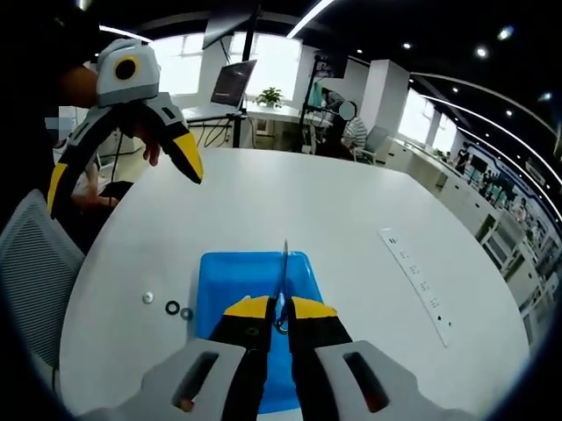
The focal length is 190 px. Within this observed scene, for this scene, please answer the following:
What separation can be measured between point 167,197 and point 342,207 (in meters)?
0.397

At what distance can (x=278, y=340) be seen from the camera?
17.0cm

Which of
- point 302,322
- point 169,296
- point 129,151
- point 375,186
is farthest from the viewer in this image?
point 129,151

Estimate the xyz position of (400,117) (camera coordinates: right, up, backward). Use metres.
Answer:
(2.808, 2.290, -3.285)

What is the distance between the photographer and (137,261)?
8.17 inches

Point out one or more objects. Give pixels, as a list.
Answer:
- tweezers (283, 267)

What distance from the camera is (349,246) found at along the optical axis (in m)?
0.320

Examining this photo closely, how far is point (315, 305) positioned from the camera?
94mm

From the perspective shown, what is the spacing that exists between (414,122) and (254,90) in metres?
4.272

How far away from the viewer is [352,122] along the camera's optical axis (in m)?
1.889

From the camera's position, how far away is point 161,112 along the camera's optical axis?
0.445 ft

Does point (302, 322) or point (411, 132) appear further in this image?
point (411, 132)

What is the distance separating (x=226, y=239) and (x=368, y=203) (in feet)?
1.243

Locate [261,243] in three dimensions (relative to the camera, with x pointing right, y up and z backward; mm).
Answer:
(-33, -46, -293)

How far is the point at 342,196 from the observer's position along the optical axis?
1.553 feet

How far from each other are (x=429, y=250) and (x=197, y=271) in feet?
1.625

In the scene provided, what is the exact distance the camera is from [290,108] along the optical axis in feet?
9.543

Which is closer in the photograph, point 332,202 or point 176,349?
point 176,349
